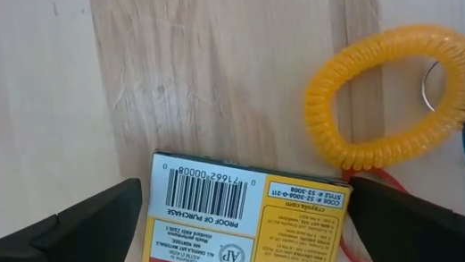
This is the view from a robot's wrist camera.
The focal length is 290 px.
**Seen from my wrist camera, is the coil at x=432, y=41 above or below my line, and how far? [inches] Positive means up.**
2.1

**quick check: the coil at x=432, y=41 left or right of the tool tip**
right

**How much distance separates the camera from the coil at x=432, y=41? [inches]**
3.3

